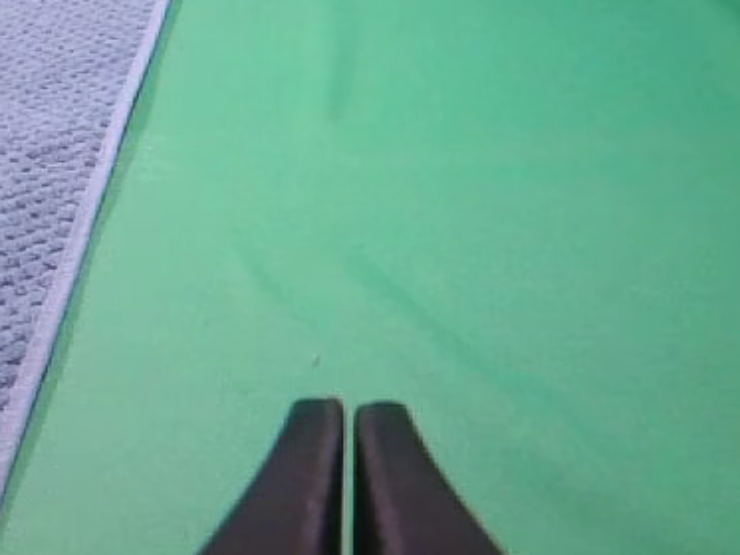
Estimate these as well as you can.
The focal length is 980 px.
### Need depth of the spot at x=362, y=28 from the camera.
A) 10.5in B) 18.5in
B) 18.5in

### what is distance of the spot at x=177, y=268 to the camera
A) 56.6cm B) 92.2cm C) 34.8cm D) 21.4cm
C) 34.8cm

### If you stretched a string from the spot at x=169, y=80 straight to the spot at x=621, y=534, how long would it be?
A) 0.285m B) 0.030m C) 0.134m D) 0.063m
A) 0.285m

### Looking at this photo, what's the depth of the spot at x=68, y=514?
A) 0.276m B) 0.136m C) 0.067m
A) 0.276m

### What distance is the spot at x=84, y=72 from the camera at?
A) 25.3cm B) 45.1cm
B) 45.1cm

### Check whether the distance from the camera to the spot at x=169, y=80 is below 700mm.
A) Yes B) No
A) Yes

